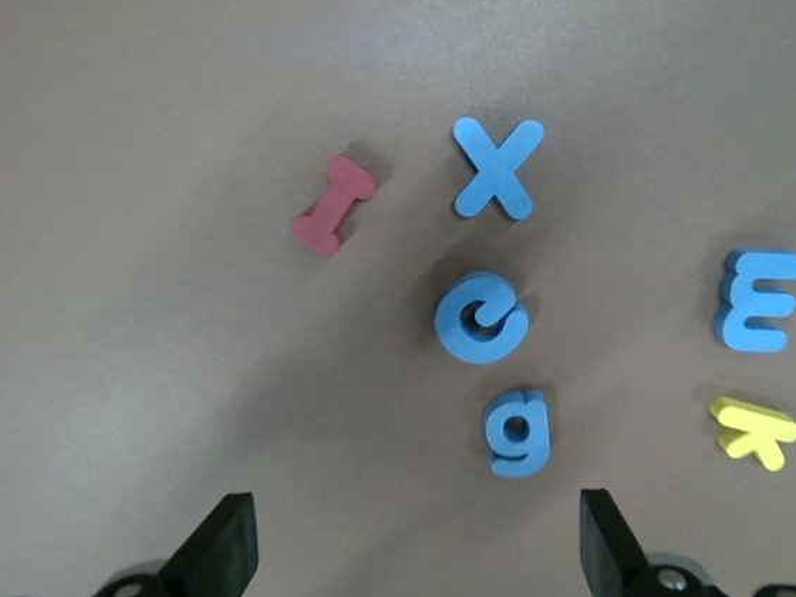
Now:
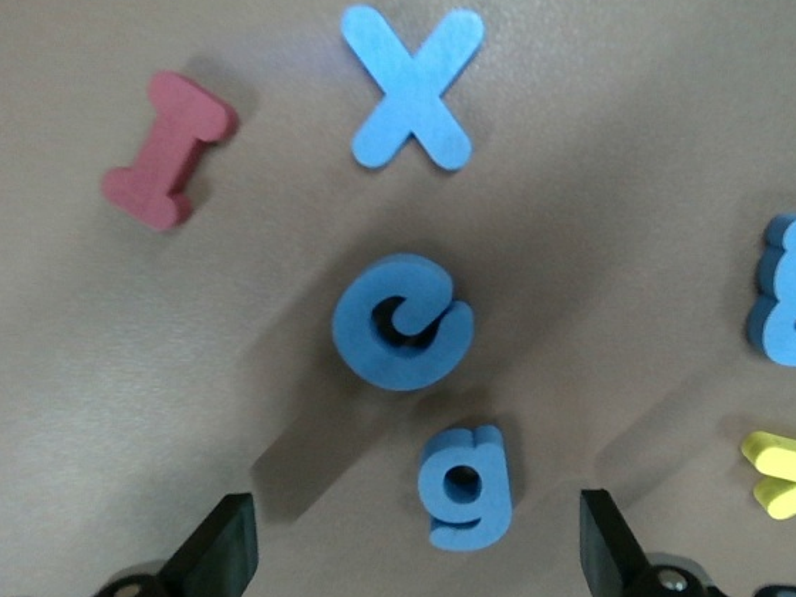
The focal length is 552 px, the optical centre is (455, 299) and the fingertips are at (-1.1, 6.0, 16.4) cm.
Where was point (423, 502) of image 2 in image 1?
[488, 441]
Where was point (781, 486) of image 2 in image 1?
[736, 435]
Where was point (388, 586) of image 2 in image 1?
[459, 503]
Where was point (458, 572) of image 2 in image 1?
[509, 494]
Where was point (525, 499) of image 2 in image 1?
[559, 440]
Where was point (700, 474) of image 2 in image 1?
[680, 426]
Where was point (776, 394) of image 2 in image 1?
[733, 369]
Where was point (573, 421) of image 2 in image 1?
[593, 387]
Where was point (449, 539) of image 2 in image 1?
[505, 468]
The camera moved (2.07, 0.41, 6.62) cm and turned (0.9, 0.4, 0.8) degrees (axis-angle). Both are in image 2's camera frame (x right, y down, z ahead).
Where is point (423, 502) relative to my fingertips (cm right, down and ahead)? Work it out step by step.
In image 1: (488, 441)
Lens distortion: small
Without the rotation = (488, 441) rotated by (-0.9, -0.4, -0.8) degrees = (486, 450)
Parallax in x = 486 − 423 = 63 px
Pixels from centre = 486 − 455 = 31 px
Depth = (focal length × move right − pixels from centre × move ahead) ÷ parallax = (552 × 2.07 − 31 × 6.62) ÷ 63 = (1142.64 − 205.22) ÷ 63 = 937.42 ÷ 63 = 14.9 cm
Right of the camera = (x − centre x) × depth ÷ focal length = (423 − 455) × 14.9 ÷ 552 = -0.9 cm
Down from the camera = (y − centre y) × depth ÷ focal length = (502 − 299) × 14.9 ÷ 552 = 5.5 cm
Offset = (right, down, depth) − fingertips = (-0.9, 5.5, 14.9) − (-1.1, 6.0, 16.4) = (0.2, -0.5, -1.5) cm
Between the fingers? yes
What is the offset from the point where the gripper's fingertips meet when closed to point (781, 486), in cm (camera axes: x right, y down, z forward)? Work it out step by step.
In image 1: (736, 435)
Lens distortion: small
Without the rotation = (736, 435) rotated by (-0.9, -0.4, -0.8) degrees = (734, 440)
Parallax in x = 734 − 781 = -47 px
Pixels from centre = 734 − 455 = 279 px
Depth = (focal length × move right − pixels from centre × move ahead) ÷ parallax = (552 × 2.07 − 279 × 6.62) ÷ (-47) = (1142.64 − 1846.98) ÷ (-47) = -704.34 ÷ (-47) = 15.0 cm
Right of the camera = (x − centre x) × depth ÷ focal length = (781 − 455) × 15.0 ÷ 552 = 8.9 cm
Down from the camera = (y − centre y) × depth ÷ focal length = (486 − 299) × 15.0 ÷ 552 = 5.1 cm
Offset = (right, down, depth) − fingertips = (8.9, 5.1, 15.0) − (-1.1, 6.0, 16.4) = (10.0, -0.9, -1.4) cm
Between the fingers? no
